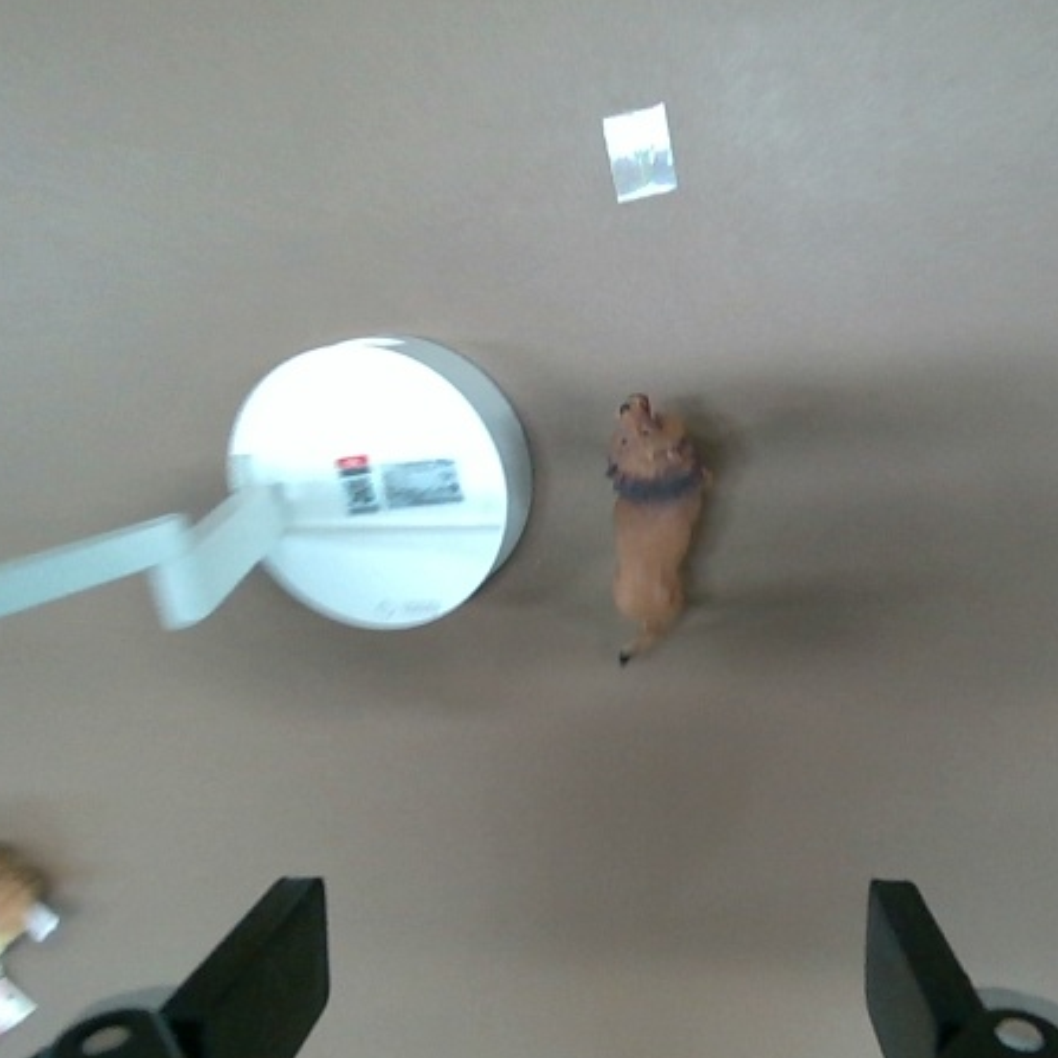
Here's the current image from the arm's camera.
<question>How distant is the lion statue seen at (x=652, y=531) from the small pale tag seen at (x=642, y=150)? Answer in m.</question>
<answer>0.144m</answer>
